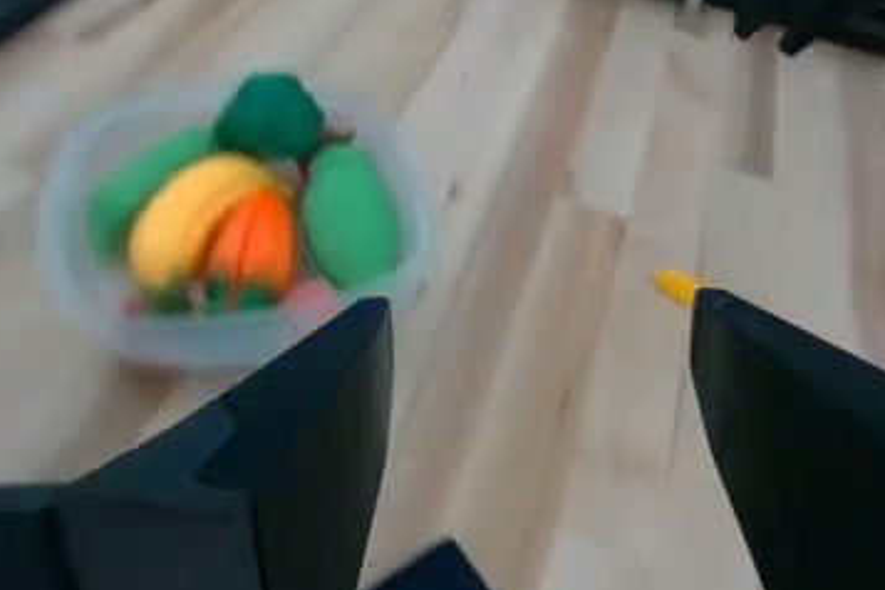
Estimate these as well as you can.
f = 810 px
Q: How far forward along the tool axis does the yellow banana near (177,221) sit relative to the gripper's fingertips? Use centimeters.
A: Around 24.9 cm to go.
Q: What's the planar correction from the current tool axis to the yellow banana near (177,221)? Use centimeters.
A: The gripper should go 14.4 cm to the left and 8.6 cm down.
